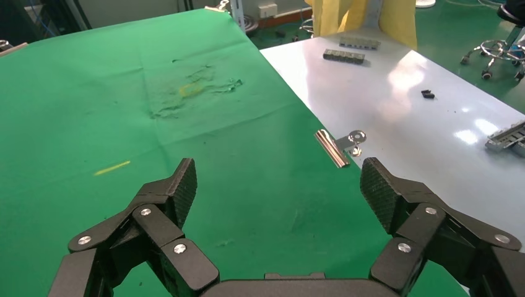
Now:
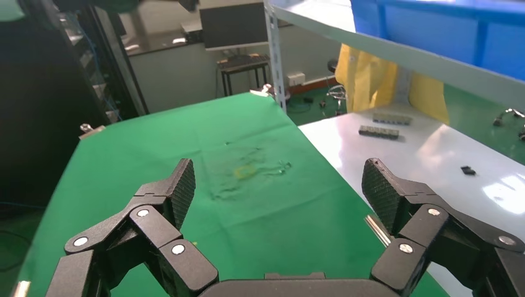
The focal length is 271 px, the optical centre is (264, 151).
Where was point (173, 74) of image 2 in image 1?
out of view
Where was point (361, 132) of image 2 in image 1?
[325, 55]
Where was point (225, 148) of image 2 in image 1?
[170, 66]
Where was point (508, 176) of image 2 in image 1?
[465, 99]
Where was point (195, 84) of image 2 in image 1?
[154, 11]
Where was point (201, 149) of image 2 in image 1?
[143, 67]
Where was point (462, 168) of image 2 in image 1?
[422, 92]
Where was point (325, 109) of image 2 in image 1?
hidden
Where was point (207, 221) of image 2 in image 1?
[143, 139]
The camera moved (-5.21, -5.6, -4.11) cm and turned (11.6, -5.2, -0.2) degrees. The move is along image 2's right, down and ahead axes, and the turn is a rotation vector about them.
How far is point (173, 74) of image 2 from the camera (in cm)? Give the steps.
In image 1: out of view, so can't triangulate
Estimated depth ≈ 242.1 cm
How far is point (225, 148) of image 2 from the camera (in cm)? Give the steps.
In image 1: (170, 66)
Lens distortion: small
Corrected for the turn = (170, 66) rotated by (-11.6, 5.2, 0.2) degrees = (200, 125)
Disparity in x = 200 - 225 = -25 px
Pixels from centre = 200 - 264 = -64 px
Depth = (focal length * move right - pixels from centre * move ahead) / disparity = (271 * (-5.21) - (-64) * (-4.11)) / (-25) = (-1411.91 - 263.04) / (-25) = -1674.95 / (-25) = 67.0 cm
